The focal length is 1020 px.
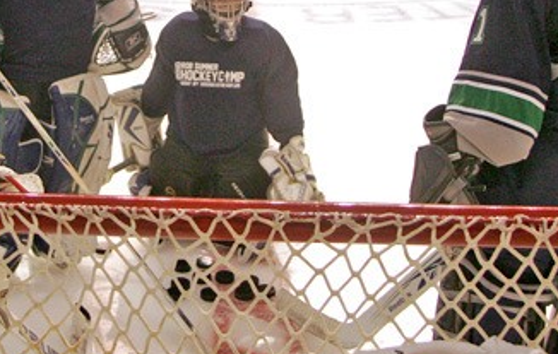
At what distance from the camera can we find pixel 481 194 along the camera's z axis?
186 cm

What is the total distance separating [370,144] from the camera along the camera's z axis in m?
3.81

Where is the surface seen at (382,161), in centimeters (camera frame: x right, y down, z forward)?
(37, -6, 363)

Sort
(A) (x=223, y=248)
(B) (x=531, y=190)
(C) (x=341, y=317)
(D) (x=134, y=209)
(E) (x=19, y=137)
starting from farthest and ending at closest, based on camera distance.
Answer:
1. (E) (x=19, y=137)
2. (C) (x=341, y=317)
3. (B) (x=531, y=190)
4. (A) (x=223, y=248)
5. (D) (x=134, y=209)

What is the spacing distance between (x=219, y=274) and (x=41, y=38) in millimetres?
869

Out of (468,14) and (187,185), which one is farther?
(468,14)

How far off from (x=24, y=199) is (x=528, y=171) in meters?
0.91

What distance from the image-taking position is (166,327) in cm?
230

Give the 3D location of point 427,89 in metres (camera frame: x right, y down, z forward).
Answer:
(0.64, -0.38, 4.47)

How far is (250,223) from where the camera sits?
1.23 meters

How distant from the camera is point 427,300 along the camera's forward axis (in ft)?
6.82

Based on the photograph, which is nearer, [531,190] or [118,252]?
[118,252]

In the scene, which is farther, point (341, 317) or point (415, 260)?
point (341, 317)

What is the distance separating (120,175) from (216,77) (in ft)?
2.85

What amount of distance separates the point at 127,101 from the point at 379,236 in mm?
1848

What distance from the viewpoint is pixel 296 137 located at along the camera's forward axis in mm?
2782

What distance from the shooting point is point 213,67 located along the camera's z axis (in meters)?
2.75

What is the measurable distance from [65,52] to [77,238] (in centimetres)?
145

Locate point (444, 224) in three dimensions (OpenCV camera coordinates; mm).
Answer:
(197, 57, 1235)

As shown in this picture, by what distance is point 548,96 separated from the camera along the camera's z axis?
172 cm

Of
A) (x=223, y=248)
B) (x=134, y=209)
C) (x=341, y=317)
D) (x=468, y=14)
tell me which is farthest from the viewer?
(x=468, y=14)

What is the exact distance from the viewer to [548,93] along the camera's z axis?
67.4 inches

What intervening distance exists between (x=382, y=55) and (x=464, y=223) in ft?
12.4
